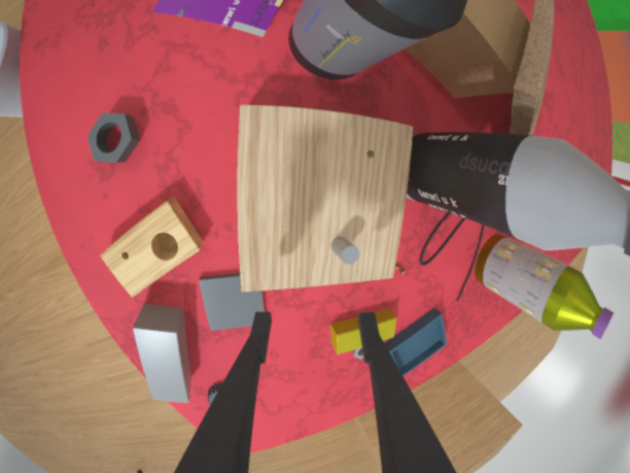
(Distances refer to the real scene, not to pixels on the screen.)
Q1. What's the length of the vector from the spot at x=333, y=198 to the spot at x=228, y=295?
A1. 0.110 meters.

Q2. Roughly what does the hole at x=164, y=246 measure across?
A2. 0.020 meters.

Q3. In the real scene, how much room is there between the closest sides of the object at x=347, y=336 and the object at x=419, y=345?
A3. 0.022 meters.

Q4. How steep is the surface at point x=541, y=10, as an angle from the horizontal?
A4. 58 deg.

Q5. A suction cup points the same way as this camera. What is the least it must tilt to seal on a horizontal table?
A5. 24 deg.

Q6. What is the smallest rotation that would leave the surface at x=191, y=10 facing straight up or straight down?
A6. 8 deg.

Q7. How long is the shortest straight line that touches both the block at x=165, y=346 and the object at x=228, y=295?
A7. 0.019 meters.

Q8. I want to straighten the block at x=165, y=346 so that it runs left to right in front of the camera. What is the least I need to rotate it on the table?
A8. 79 deg.

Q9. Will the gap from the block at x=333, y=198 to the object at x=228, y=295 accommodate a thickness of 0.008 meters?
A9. No.

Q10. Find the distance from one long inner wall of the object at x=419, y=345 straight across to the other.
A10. 0.057 meters.

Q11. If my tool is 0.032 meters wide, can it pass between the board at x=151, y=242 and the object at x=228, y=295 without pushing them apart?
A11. No.

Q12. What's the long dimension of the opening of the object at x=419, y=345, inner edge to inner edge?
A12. 0.068 meters.

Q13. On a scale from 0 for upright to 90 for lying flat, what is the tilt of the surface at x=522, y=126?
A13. 0 deg.

